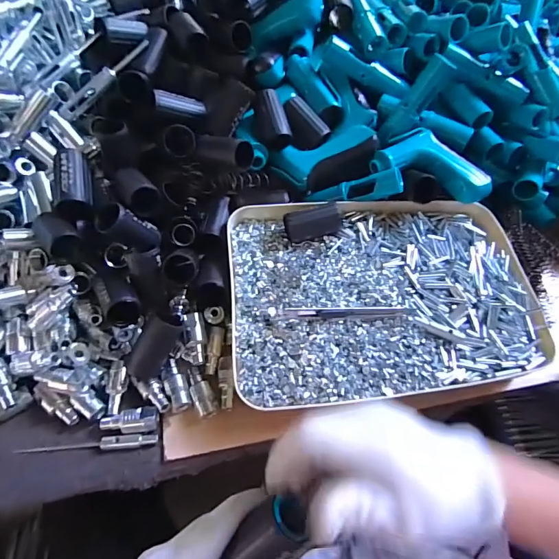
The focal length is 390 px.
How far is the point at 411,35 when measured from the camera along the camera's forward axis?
0.495m

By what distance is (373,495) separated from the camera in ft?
0.706

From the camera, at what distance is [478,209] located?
1.578 ft

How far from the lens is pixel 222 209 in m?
0.443

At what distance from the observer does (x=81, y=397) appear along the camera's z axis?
0.369m

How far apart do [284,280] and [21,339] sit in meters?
0.270

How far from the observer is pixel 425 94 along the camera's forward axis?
1.493ft

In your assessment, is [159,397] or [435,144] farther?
[435,144]

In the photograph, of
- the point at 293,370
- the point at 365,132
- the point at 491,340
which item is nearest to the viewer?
the point at 293,370

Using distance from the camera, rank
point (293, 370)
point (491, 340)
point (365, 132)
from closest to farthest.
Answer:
point (293, 370) < point (491, 340) < point (365, 132)

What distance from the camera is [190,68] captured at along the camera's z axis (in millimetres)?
467

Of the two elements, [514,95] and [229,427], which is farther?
[514,95]

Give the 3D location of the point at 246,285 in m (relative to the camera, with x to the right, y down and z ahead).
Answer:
(-0.034, 0.006, 0.405)

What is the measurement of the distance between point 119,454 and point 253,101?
0.397 m

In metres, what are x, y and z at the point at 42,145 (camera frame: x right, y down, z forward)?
(-0.275, -0.155, 0.448)

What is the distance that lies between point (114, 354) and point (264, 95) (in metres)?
0.329

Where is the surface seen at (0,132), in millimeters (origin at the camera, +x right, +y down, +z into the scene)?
(-301, -159, 418)

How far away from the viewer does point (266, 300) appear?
0.393 meters

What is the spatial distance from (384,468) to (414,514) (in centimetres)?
2.8

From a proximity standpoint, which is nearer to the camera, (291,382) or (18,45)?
(291,382)

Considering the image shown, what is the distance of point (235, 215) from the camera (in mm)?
434

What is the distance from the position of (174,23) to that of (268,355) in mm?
418

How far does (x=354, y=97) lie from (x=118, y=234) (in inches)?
13.22
